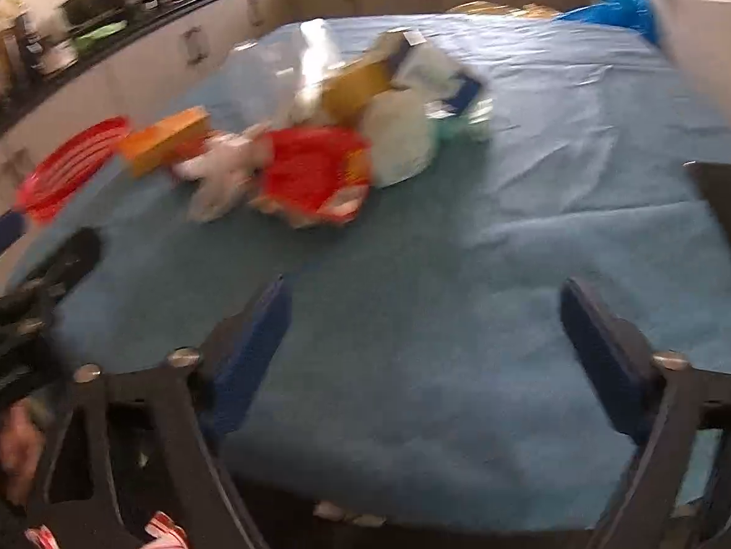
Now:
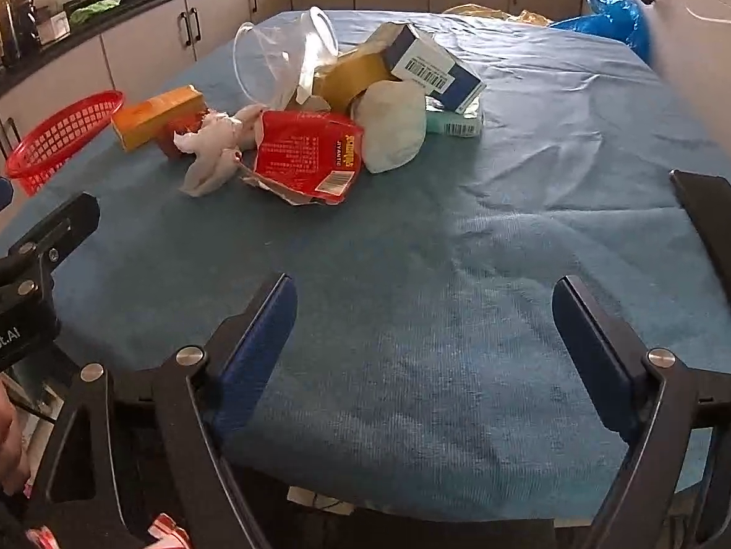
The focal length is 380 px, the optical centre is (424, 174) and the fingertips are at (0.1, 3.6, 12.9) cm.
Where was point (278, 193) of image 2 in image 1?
[287, 214]
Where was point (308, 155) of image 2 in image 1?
[316, 173]
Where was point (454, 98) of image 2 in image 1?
[460, 103]
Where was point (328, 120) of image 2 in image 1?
[333, 135]
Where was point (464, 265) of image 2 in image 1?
[480, 277]
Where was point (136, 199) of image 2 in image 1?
[145, 228]
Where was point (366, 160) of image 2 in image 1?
[375, 174]
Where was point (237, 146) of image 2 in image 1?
[244, 168]
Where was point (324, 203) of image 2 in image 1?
[335, 222]
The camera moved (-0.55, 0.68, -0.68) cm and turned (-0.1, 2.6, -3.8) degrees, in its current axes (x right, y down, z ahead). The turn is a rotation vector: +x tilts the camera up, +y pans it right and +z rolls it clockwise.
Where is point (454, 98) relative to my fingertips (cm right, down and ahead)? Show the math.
Match in image 1: (460, 103)
Lens distortion: small
With the camera's turn undone = (460, 103) rotated by (0.1, -2.6, 3.8) degrees = (447, 105)
Shift in x = 447 - 454 = -7 px, too small to triangulate
Estimated depth ~ 31.0 cm
Right of the camera = (x - centre x) * depth / focal length = (454 - 424) * 31.0 / 380 = 2.4 cm
Down from the camera = (y - centre y) * depth / focal length = (98 - 174) * 31.0 / 380 = -6.2 cm
Offset = (right, down, depth) - fingertips = (2.4, -6.2, 31.0) - (0.1, 3.6, 12.9) = (2.3, -9.8, 18.1) cm
Is that point where the fingertips would close? no
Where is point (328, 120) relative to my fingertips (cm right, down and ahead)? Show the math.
Match in image 1: (333, 135)
Lens distortion: too large to triangulate
Estimated depth ~ 25.6 cm
Right of the camera ~ -6.7 cm
Down from the camera ~ -3.7 cm
Offset = (right, down, depth) - fingertips = (-6.7, -3.7, 25.6) - (0.1, 3.6, 12.9) = (-6.8, -7.3, 12.7) cm
Is that point where the fingertips would close? no
